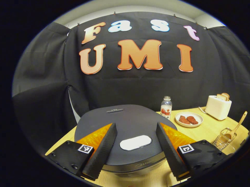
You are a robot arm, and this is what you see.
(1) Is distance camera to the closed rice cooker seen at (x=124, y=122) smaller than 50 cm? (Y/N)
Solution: Y
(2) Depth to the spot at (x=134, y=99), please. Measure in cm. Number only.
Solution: 68.7
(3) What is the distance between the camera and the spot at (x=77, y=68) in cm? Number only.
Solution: 78.6
